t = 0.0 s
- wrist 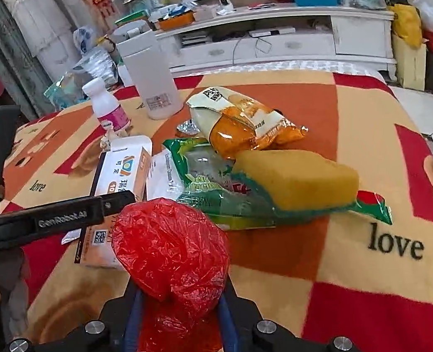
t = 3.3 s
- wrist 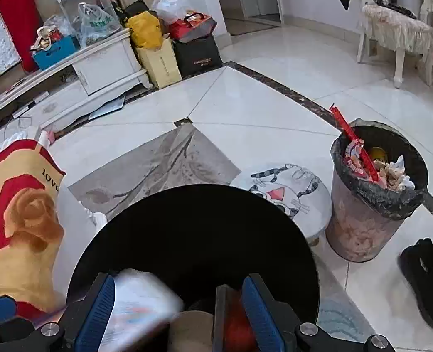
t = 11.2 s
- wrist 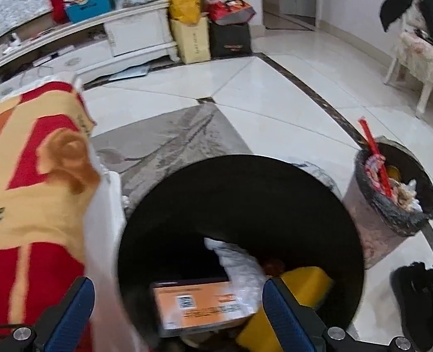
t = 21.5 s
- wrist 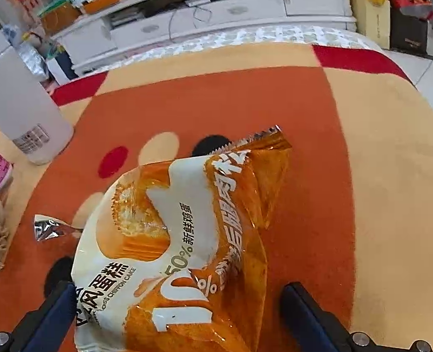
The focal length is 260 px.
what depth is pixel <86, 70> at 159.2cm.
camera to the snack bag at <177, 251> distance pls 10.1cm.
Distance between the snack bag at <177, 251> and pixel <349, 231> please 9.0cm.
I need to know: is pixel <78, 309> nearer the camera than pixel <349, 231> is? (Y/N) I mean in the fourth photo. Y.
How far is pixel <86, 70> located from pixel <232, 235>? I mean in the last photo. 193.5cm.
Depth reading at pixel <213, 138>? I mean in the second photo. 112.4cm.
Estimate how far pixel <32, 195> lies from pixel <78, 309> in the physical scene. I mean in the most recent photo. 17.5cm.
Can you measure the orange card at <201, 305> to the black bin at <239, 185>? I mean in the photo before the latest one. 12.7cm.
